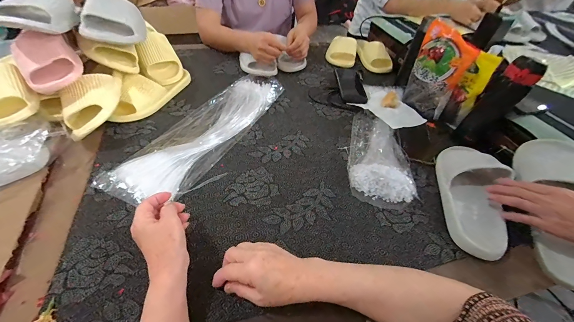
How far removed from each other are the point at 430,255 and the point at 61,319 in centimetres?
53.6

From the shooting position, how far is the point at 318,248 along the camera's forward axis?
0.419 meters

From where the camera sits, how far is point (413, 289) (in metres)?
0.326

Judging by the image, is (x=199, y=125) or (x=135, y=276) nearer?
(x=135, y=276)

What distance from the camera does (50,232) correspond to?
16.39 inches

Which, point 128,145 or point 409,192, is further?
point 128,145

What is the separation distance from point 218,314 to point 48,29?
61.2 centimetres

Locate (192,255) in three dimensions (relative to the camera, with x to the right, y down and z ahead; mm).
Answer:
(-141, 141, 382)

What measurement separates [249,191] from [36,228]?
1.128 ft

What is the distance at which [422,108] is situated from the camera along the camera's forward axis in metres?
0.684

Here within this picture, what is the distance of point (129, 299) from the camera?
34.8cm

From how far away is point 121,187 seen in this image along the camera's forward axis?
1.520ft

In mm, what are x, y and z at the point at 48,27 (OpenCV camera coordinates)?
(-461, -259, 496)

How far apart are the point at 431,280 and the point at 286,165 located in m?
0.318

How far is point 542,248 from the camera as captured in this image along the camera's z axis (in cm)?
42.0

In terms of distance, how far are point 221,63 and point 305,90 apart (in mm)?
312

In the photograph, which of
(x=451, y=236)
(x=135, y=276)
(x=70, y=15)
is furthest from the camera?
(x=70, y=15)

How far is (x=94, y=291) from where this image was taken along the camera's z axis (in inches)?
13.73

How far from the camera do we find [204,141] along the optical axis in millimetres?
564

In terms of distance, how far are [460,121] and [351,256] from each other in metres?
0.478

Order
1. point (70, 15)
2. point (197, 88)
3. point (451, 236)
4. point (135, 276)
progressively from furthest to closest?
point (197, 88)
point (70, 15)
point (451, 236)
point (135, 276)

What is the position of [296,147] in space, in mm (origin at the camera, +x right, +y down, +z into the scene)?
(22, -32, 587)
